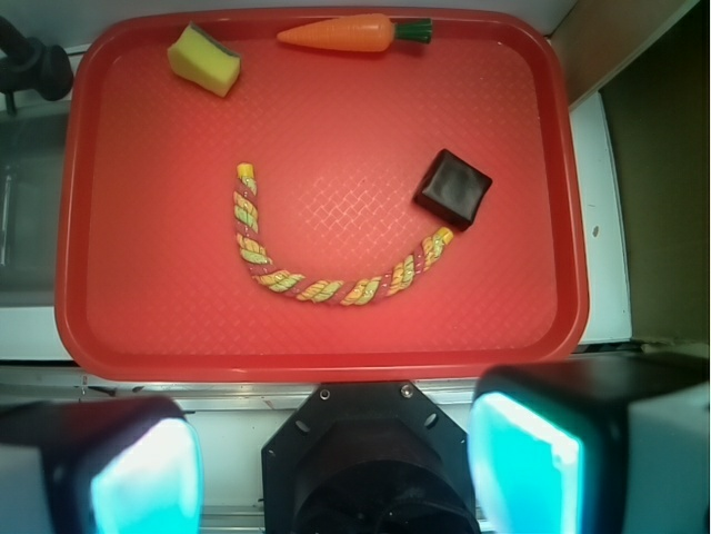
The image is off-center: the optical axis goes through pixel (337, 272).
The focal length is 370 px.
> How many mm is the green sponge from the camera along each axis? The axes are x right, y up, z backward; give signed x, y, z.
[-100, 161, -268]
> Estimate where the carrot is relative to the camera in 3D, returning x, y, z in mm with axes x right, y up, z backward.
[11, 189, -282]
